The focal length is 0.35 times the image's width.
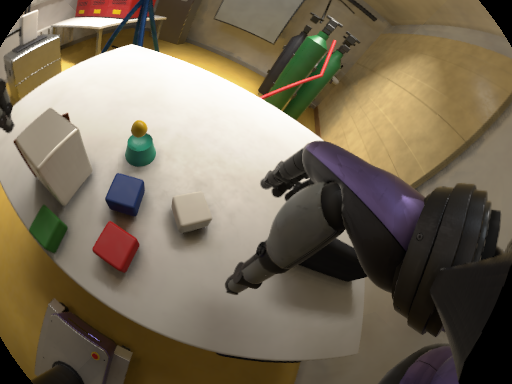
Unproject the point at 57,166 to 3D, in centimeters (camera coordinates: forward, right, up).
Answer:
(21.9, -45.9, 5.9)

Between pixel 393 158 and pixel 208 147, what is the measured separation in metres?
1.42

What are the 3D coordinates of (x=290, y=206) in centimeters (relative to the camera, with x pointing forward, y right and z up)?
(13.8, 2.7, -1.1)

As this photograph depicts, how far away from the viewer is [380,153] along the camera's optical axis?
4.320ft

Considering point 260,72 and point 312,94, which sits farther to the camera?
point 260,72

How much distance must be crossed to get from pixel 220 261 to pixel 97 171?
47.0 cm

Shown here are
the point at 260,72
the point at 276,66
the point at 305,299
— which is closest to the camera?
the point at 305,299

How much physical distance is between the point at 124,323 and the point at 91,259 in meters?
0.81

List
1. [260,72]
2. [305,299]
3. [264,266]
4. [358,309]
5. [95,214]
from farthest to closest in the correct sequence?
[260,72] > [358,309] > [305,299] > [95,214] > [264,266]

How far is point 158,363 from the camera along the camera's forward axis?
0.59 m

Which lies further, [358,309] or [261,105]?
[261,105]

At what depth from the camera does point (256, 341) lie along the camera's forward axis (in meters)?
0.37

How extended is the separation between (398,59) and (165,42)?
14.841 ft

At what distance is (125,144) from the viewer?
0.48m

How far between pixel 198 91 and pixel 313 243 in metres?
0.97

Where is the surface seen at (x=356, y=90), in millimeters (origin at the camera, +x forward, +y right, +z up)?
(2219, 1627, 1643)

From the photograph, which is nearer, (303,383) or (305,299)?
(305,299)

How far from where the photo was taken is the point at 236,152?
2.307ft

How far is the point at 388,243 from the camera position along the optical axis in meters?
0.07

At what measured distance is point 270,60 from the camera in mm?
3279

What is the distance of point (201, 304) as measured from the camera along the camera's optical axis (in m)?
0.37

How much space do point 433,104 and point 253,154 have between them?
1.58 meters

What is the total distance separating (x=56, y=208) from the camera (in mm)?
268
